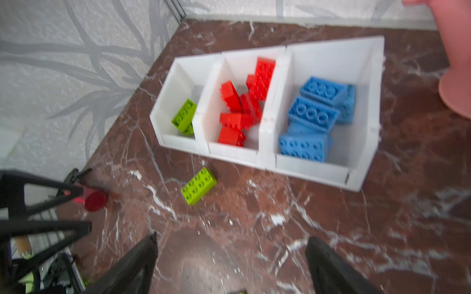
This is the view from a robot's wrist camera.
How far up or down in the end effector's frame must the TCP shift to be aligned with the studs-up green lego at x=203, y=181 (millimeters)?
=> down 104
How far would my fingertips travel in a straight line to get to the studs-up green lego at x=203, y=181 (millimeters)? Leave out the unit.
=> 221
